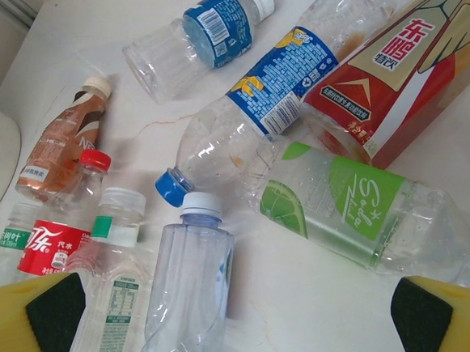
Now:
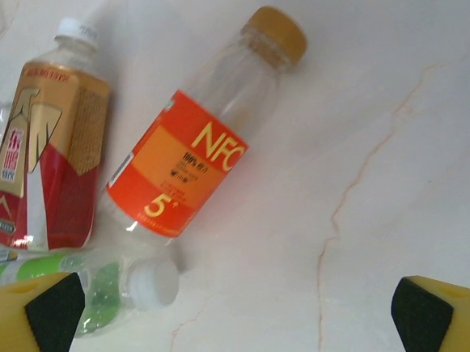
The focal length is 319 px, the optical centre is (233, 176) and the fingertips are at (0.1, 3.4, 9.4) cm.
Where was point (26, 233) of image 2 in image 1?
[376, 129]
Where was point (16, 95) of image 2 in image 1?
out of view
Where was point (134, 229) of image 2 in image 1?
out of view
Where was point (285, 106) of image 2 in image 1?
out of view
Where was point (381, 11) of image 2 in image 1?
out of view
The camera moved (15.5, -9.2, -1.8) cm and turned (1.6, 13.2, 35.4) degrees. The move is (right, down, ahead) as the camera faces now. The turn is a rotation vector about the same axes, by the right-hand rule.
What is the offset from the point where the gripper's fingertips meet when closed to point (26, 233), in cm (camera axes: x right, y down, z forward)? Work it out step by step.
Match in image 1: (376, 129)
Lens distortion: small
Corrected for the turn = (376, 129) rotated by (-1.6, -13.2, -35.4) degrees = (252, 92)
Parallax in x = 252 - 26 = 226 px
Pixels from centre = 252 - 233 = 19 px
Depth = (focal length * move right - pixels from centre * move ahead) / parallax = (319 * 15.5 - 19 * (-1.8)) / 226 = (4944.5 - (-34.2)) / 226 = 4978.7 / 226 = 22.0 cm
Right of the camera = (x - centre x) * depth / focal length = (26 - 233) * 22.0 / 319 = -14.3 cm
Down from the camera = (y - centre y) * depth / focal length = (233 - 176) * 22.0 / 319 = 3.9 cm
Offset = (right, down, depth) - fingertips = (-14.3, 3.9, 22.0) - (0.1, 3.4, 9.4) = (-14.4, 0.5, 12.6) cm
Between the fingers? no
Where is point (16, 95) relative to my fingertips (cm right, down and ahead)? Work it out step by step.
Match in image 1: out of view, so can't triangulate
Depth ~ 23.5 cm
Right of the camera ~ -16.2 cm
Down from the camera ~ -6.1 cm
Offset = (right, down, depth) - fingertips = (-16.2, -6.1, 23.5) - (0.1, 3.4, 9.4) = (-16.3, -9.5, 14.1) cm
Between the fingers? no
